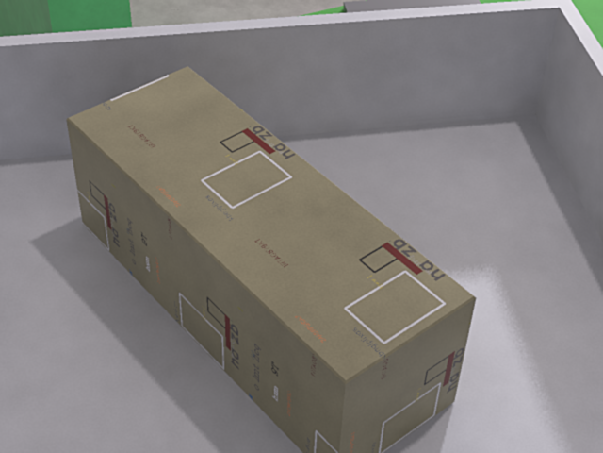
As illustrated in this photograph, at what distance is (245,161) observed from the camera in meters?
0.472

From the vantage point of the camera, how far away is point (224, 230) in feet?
1.442

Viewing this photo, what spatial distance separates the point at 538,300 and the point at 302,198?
0.440 feet

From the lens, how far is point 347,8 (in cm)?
68.7

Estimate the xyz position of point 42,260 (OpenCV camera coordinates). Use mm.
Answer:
(-126, 17, 519)

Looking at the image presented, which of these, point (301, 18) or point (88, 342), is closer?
point (88, 342)

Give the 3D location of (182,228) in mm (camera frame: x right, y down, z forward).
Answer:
(-49, 1, 441)

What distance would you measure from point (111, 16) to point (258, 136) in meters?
1.167

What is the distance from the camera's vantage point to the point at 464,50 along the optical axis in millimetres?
575

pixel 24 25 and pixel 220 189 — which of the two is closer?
pixel 220 189

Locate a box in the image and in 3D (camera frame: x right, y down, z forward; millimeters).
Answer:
(270,266), at (-12, 16, 425)

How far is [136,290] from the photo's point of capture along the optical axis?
50.7cm

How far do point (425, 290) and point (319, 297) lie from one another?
0.042 m

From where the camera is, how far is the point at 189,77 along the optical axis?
1.692 feet

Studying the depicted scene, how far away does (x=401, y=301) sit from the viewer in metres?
0.414

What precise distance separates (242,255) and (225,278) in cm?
1.2

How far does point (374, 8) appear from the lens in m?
0.687

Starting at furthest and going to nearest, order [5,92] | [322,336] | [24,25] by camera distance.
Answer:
[24,25]
[5,92]
[322,336]
